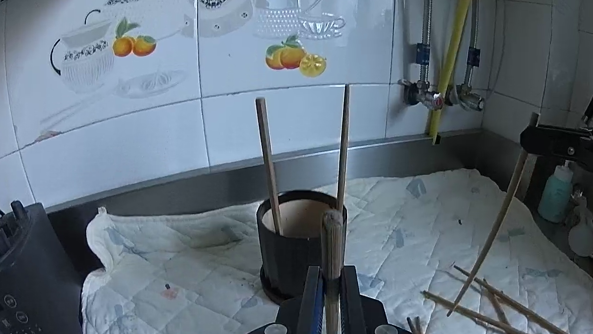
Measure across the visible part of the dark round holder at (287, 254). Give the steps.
Actual size ~ 14.6 cm
Edge pixels: (272, 300), (301, 190)
Apparent size = sqrt((301 - 272)**2 + (300 - 190)**2) = 114 px
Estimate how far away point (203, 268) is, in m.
0.385
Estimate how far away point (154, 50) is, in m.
0.303
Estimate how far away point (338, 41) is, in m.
0.424
